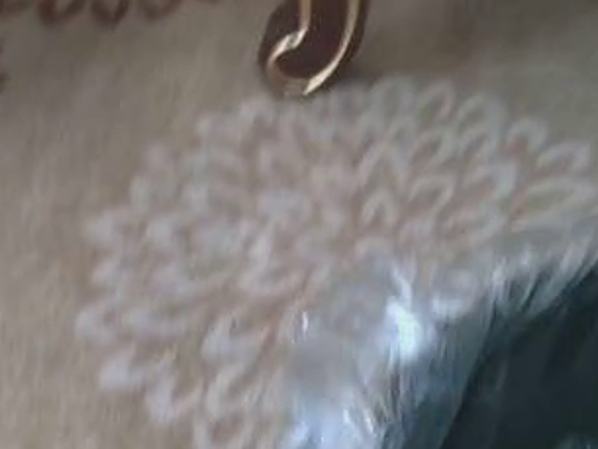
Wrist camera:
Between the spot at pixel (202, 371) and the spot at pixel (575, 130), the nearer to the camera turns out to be the spot at pixel (202, 371).
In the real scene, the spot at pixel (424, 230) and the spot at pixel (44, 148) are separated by 0.347 m, point to point.
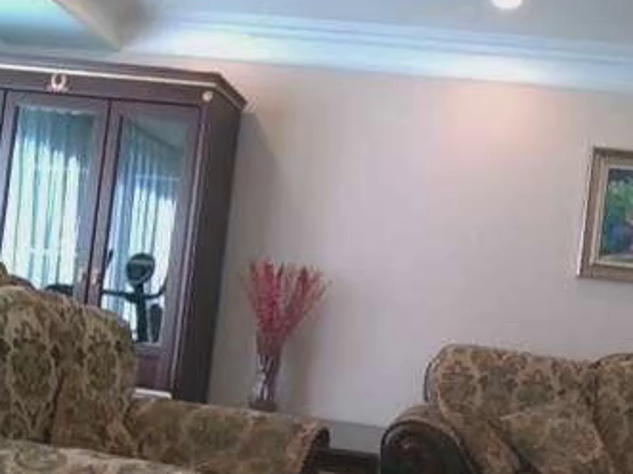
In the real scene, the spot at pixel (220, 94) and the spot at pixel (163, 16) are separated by 0.800 m, point to point.
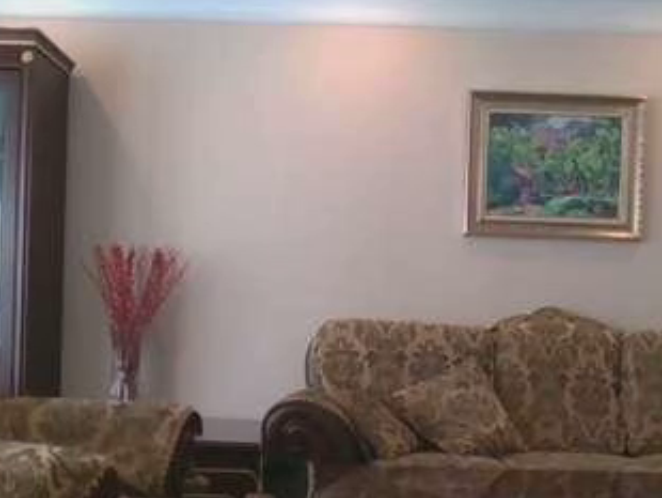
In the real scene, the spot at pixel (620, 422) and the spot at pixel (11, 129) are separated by 2.780 m, point to point.
